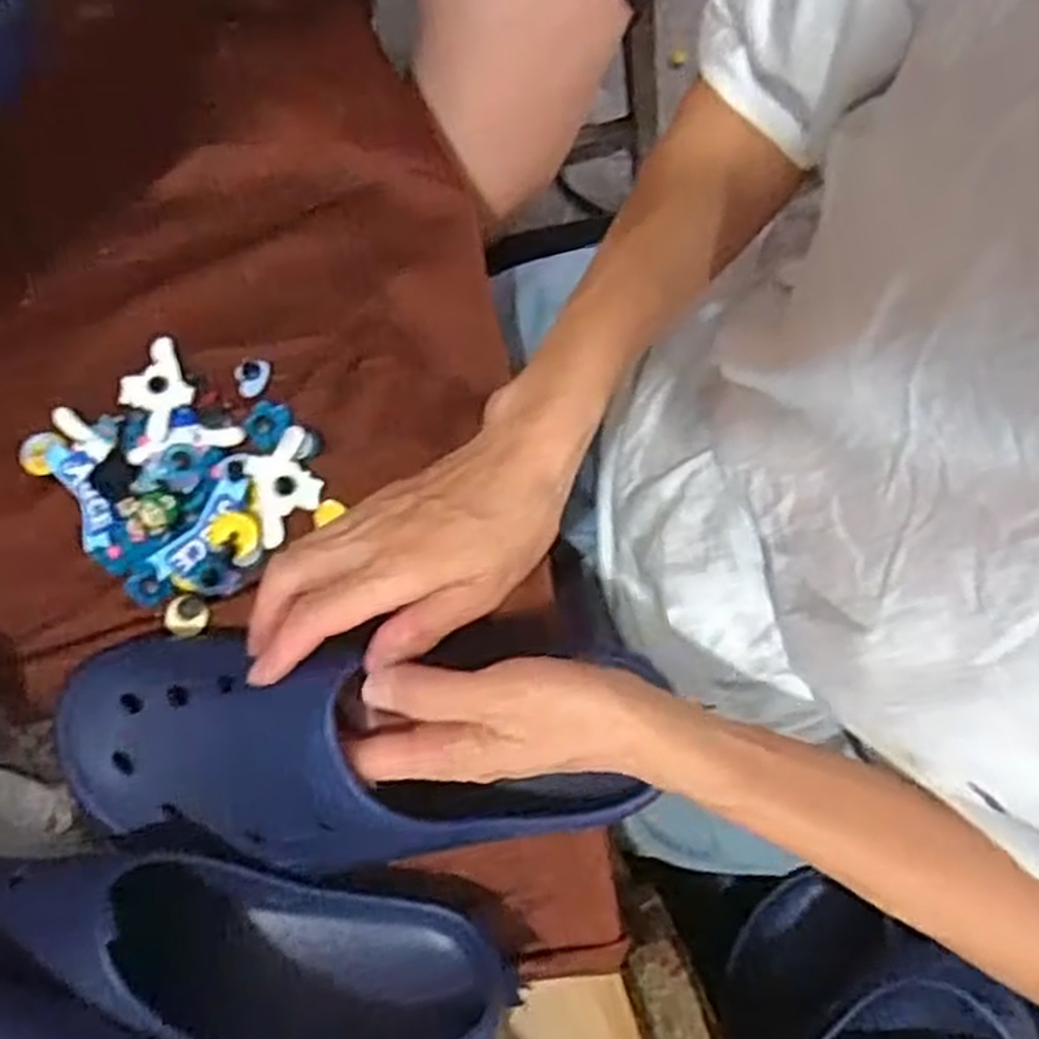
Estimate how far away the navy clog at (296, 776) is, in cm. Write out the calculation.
Edges: (87, 815), (647, 788)
Real span ≈ 25.5 cm
Span in pixels = √((647 - 87)² + (815 - 788)²) = 561 px
Focal length ≈ 950 px
Depth = focal length · real span / span in pixels = 950 · 25.5 / 561 = 43.2 cm
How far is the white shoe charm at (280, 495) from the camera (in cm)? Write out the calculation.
Edges: (298, 424), (268, 551)
Real span ≈ 6.8 cm
Span in pixels = √((298 - 268)² + (551 - 424)²) = 130 px
Depth = focal length · real span / span in pixels = 950 · 6.8 / 130 = 49.7 cm
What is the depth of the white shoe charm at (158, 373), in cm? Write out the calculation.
Edges: (118, 388), (195, 388)
Real span ≈ 4.2 cm
Span in pixels = 195 - 118 = 77 px
Depth = focal length · real span / span in pixels = 950 · 4.2 / 77 = 51.8 cm
